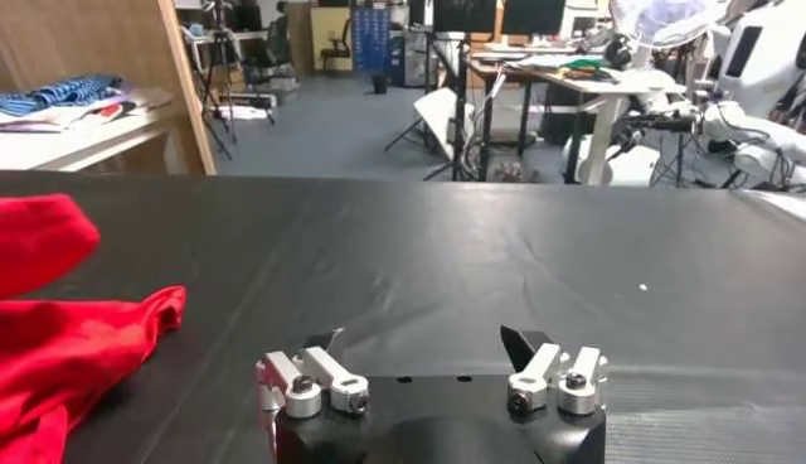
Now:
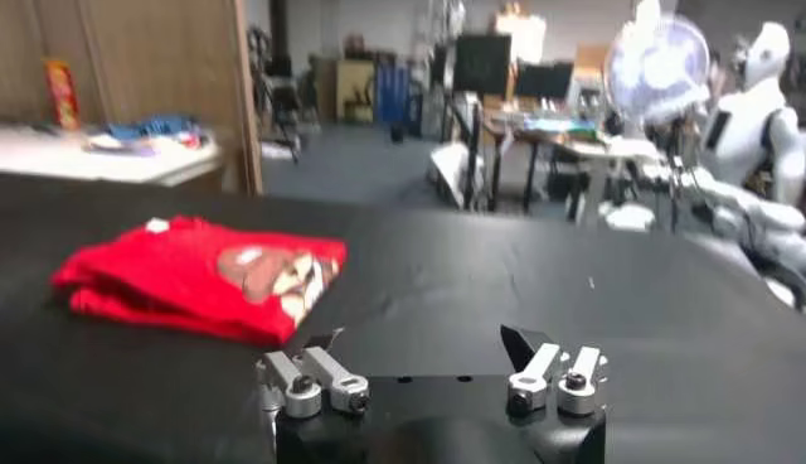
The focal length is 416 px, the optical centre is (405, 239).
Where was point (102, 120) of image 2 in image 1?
[12, 88]
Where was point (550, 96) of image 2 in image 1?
[543, 27]
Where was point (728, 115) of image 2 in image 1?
[758, 32]
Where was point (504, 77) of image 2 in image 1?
[491, 9]
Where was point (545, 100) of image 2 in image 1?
[537, 32]
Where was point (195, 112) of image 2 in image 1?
[124, 72]
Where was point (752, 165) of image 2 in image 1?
[785, 89]
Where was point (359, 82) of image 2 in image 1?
[335, 28]
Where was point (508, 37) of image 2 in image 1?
out of view
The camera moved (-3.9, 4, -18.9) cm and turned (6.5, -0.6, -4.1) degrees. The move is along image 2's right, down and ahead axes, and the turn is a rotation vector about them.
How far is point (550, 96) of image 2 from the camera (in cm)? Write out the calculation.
Same point in image 1: (543, 27)
Lens distortion: small
Without the rotation = (543, 27) rotated by (-6.5, 0.6, 4.1) degrees = (554, 93)
Shift in x = 554 - 550 = 4 px, too small to triangulate
Depth by eye: about 382.9 cm
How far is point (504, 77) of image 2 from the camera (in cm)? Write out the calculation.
Same point in image 1: (491, 9)
Lens distortion: small
Without the rotation = (491, 9) rotated by (-6.5, 0.6, 4.1) degrees = (505, 73)
Shift in y = 73 - 77 = -4 px, too small to triangulate
Depth by eye: about 213.8 cm
